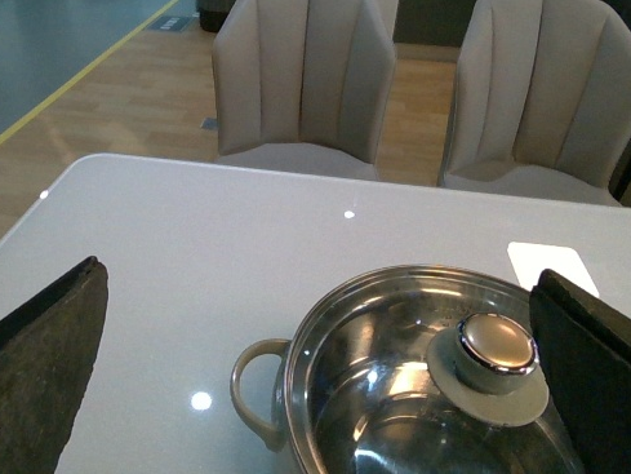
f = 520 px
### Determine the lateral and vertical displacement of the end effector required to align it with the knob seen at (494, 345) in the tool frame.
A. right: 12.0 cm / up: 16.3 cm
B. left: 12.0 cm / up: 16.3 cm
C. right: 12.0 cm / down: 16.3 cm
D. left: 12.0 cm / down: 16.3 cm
C.

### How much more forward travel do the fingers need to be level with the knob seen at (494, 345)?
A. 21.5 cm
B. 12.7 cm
B.

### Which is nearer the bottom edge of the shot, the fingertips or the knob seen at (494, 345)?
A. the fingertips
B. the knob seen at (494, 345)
B.

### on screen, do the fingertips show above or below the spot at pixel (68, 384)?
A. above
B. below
A.

